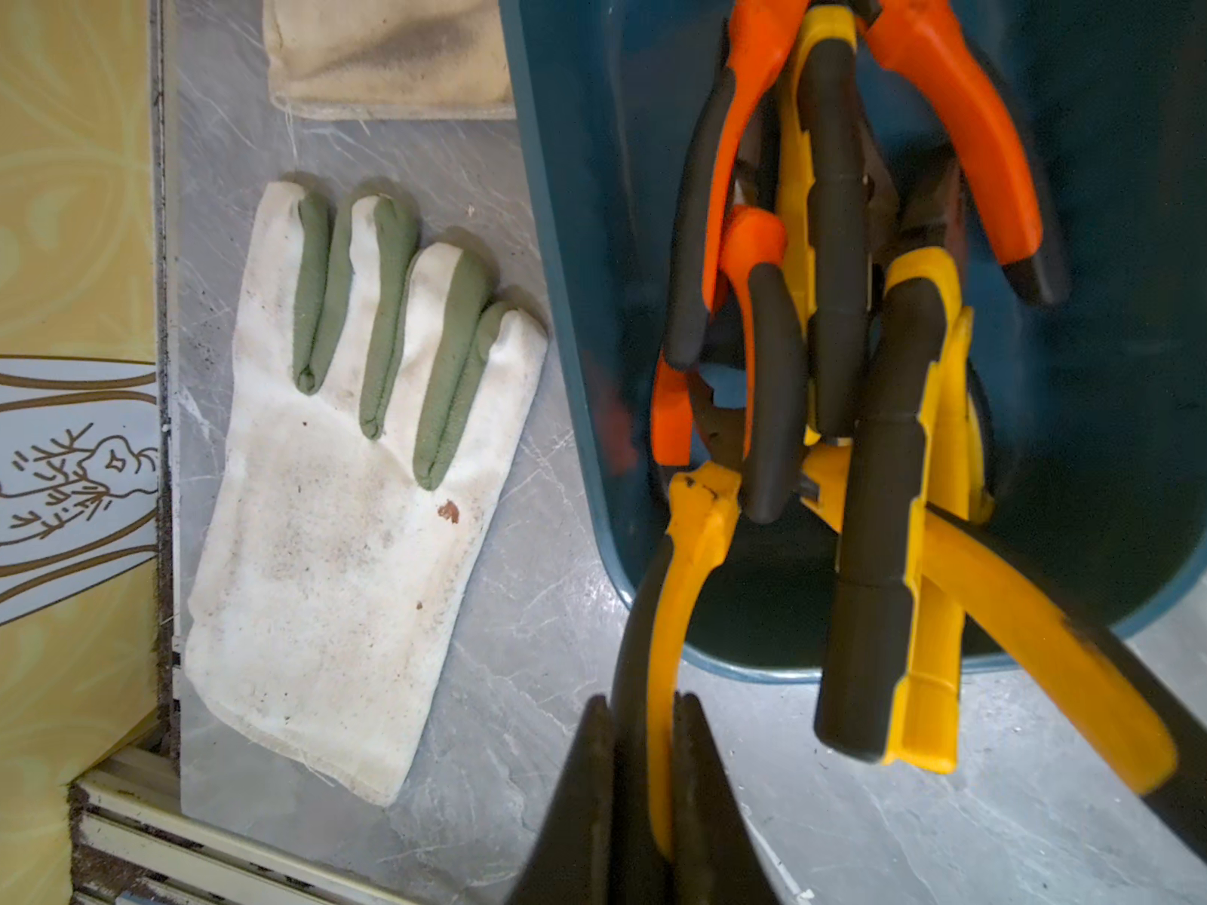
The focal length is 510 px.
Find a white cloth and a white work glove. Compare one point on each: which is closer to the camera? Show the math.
White cloth: at (363, 58), depth ≈ 20.3 cm
White work glove: at (357, 501), depth ≈ 22.9 cm
Depths: 20.3 < 22.9
Closer to the camera: white cloth
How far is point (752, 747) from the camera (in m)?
0.227
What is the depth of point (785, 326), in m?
0.121
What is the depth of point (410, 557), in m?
0.233
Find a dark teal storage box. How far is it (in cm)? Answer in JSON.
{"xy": [1117, 375], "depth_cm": 14.6}
